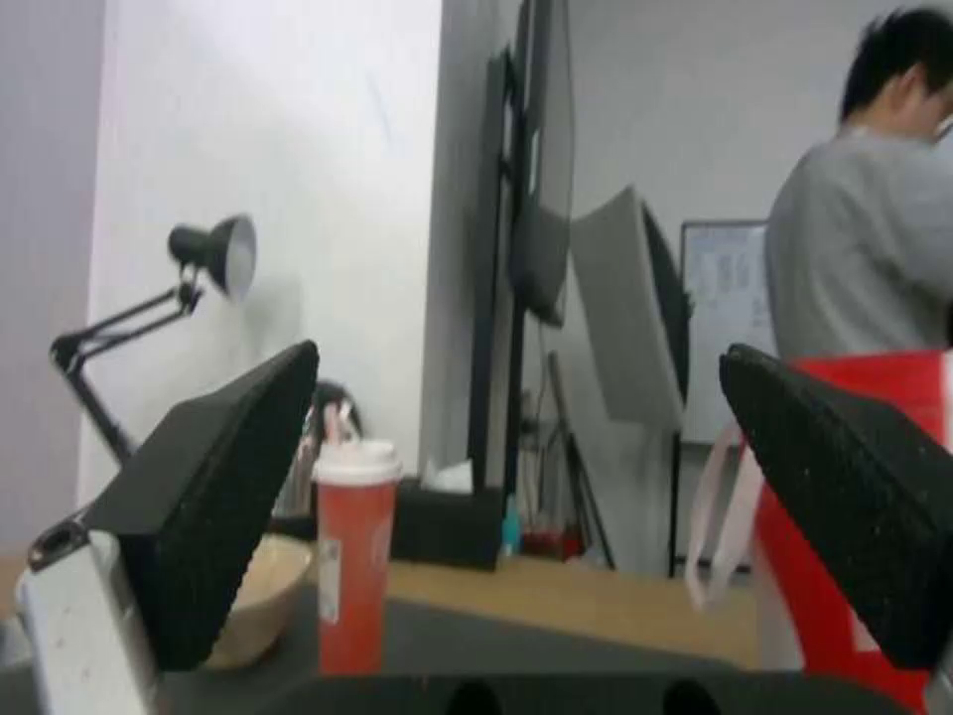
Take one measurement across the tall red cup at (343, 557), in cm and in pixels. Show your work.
Actual size ≈ 6.7 cm
Endpoints: (318, 557), (388, 557)
Apparent size = 388 − 318 = 70 px
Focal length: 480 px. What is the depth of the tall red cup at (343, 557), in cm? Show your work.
Depth = focal length × actual size / apparent size = 480 × 6.7 / 70 = 45.9 cm
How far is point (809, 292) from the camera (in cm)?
103.2
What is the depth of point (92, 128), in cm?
112.5
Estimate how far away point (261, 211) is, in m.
1.06
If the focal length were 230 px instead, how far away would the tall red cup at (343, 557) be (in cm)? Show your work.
Depth = focal length × actual size / apparent size = 230 × 6.7 / 70 = 22.0 cm
